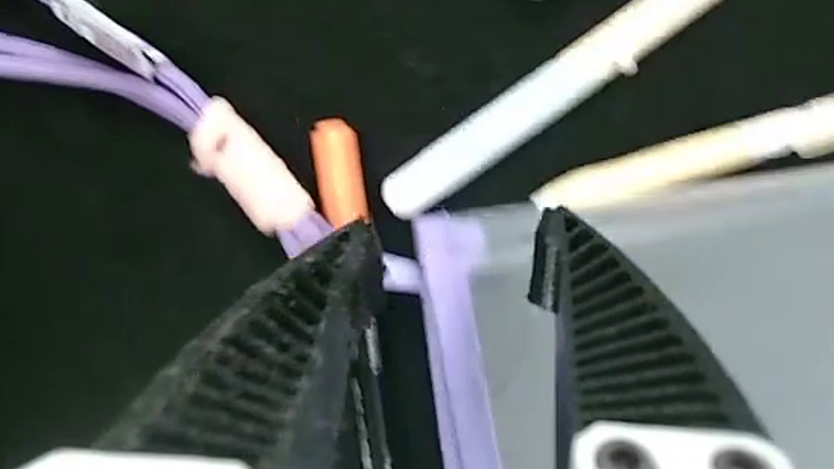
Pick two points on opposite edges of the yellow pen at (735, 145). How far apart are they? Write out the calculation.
Actual size: about 1.4 cm
Opposite edges: (729, 124), (742, 169)
Size in the image = sqrt((742 - 729)^2 + (169 - 124)^2) = 47 px
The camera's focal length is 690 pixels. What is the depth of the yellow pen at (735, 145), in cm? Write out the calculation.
Distance = focal length * actual size / size in the image = 690 * 1.4 / 47 = 20.6 cm
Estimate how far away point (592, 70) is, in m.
0.20
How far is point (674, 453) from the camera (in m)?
0.08
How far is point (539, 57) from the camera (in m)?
0.21
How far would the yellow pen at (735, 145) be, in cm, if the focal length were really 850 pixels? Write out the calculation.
Distance = focal length * actual size / size in the image = 850 * 1.4 / 47 = 25.3 cm
